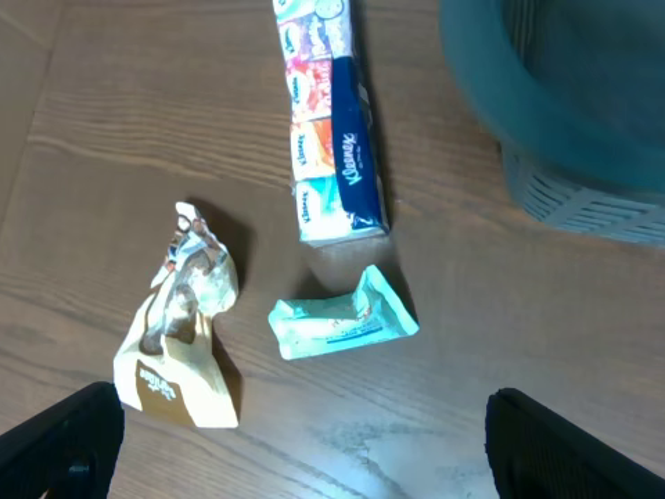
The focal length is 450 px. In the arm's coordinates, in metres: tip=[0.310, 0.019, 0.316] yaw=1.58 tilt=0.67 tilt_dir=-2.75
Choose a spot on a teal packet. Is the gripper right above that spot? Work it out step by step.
Teal packet: pixel (358, 319)
Going straight down, the gripper lands at: (404, 342)
Error right in the image ≈ -0.034 m
Error up in the image ≈ 0.020 m
Image right, in the arm's axes = (cos(yaw), sin(yaw)) = (cos(1.58), sin(1.58)) = (-0.009, 1.000)
Image up, in the arm's axes = (-sin(yaw), cos(yaw)) = (-1.000, -0.009)
Move = error right × image right + error up × image up = -0.034 × (-0.009, 1.000) + 0.020 × (-1.000, -0.009) = (-0.020, -0.034) m
Goal = tip + move = (0.310, 0.019) + (-0.020, -0.034) = (0.290, -0.015) m
Distance to move = √((-0.020)² + (-0.034)²) = 0.039 m
Lined up (within 0.02 m)? 0.039 ≥ 0.02, so no
